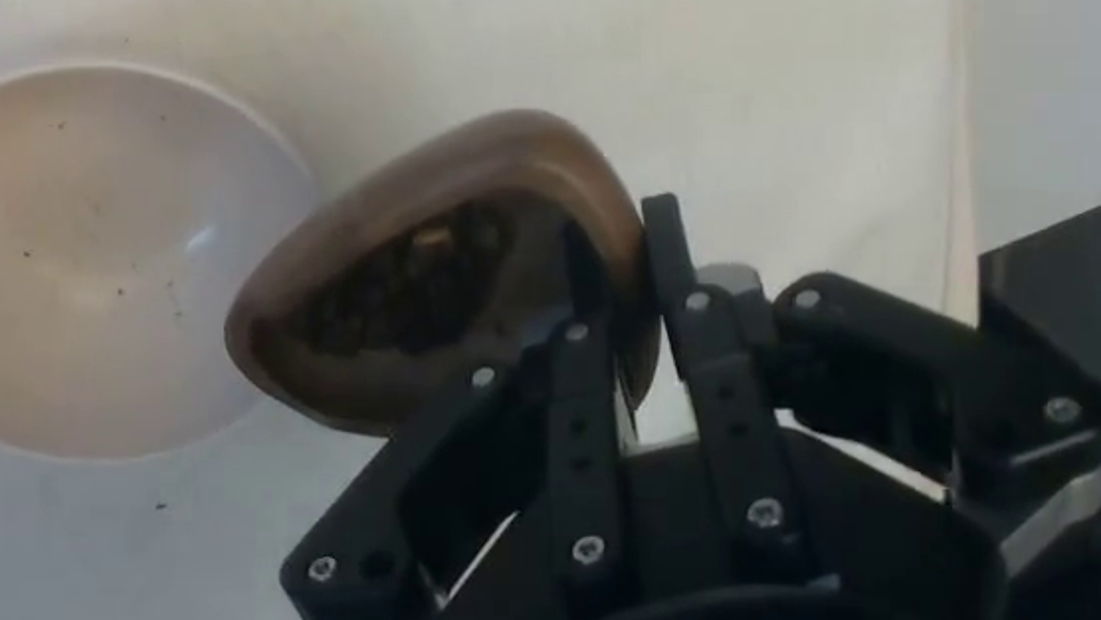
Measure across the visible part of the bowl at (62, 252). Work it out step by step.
Real size ~ 11.9 cm
Edges: (17, 447), (134, 69)
Size in pixels = sqrt((134 - 17)**2 + (447 - 69)**2) = 396 px
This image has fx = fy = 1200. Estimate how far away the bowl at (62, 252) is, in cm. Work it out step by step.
Distance from the camera = focal length * real size / size in pixels = 1200 * 11.9 / 396 = 36.1 cm
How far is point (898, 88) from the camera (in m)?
0.409
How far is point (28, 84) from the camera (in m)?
0.333
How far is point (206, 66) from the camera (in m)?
0.343
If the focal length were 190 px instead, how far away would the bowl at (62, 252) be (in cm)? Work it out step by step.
Distance from the camera = focal length * real size / size in pixels = 190 * 11.9 / 396 = 5.7 cm
